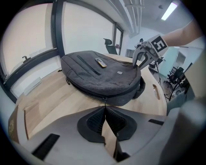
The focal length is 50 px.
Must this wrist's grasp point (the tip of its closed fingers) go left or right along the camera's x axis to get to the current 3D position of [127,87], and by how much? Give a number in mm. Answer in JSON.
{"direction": "right", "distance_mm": 45}

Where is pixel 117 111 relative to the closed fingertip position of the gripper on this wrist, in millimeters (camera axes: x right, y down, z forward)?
(16, -2, -33)

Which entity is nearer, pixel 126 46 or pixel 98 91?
pixel 98 91

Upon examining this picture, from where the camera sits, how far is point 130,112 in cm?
6.3

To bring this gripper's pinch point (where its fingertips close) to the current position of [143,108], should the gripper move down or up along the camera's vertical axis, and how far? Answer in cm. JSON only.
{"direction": "down", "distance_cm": 3.1}

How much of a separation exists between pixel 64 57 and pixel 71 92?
8.04 inches

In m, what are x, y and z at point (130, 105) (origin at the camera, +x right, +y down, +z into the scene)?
(0.081, 0.070, 0.130)

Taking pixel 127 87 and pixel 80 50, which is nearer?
pixel 127 87

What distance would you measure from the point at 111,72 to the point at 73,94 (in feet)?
0.575

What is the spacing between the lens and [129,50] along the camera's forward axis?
86.21 inches

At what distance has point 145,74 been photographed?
0.956 ft

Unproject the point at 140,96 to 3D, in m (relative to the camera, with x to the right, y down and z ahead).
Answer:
(0.137, 0.054, 0.152)

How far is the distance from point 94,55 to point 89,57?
0.065 metres

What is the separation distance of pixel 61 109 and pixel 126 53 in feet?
9.990

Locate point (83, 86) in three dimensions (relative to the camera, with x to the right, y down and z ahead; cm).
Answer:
(-5.0, 1.0, 11.5)

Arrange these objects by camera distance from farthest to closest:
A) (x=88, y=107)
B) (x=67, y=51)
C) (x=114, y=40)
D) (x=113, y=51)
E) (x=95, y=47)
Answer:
(x=114, y=40) > (x=113, y=51) > (x=95, y=47) > (x=67, y=51) > (x=88, y=107)

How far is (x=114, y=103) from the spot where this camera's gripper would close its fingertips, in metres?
0.022

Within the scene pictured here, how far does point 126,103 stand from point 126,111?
5.7 cm

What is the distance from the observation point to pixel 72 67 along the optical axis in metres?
0.163

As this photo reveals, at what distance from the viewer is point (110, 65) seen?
268mm

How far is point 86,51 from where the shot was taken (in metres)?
0.273

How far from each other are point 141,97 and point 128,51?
117.39 inches

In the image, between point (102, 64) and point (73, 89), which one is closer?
point (73, 89)

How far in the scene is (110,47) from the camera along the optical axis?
3.501 ft

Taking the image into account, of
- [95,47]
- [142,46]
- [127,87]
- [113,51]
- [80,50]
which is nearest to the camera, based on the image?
[127,87]

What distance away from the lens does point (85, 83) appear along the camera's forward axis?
0.399 ft

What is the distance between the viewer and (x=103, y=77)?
7.17 inches
